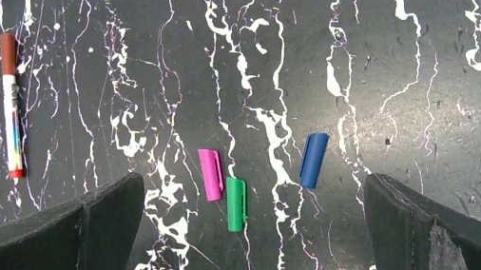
Input: To line the pink cap located at (208, 157) up vertically with the blue cap located at (316, 144) in the picture, must the pink cap located at (208, 157) slide to the right?
A: yes B: no
Output: A
Input: If the green cap located at (236, 186) and the blue cap located at (316, 144) were packed in a box in reverse order from how the photo shows them, which side would the green cap located at (236, 186) be on, left or right?
A: left B: right
Output: B
Input: If each object's y is its pixel distance from the top edge of the image, which is nearer zero, the red-brown cap located at (8, 39) or the green cap located at (236, 186)?
A: the red-brown cap B: the green cap
Output: A
Input: Sweeping the red-brown cap located at (8, 39) farther from the green cap located at (236, 186): fingers go on which side of the red-brown cap located at (8, 39), left or right, in the camera view?
A: right B: left
Output: A
Input: Quick one: tapping the red-brown cap located at (8, 39) to move it nearer the pink cap located at (208, 157). left or right side, as seen in the image?
A: right B: left
Output: B
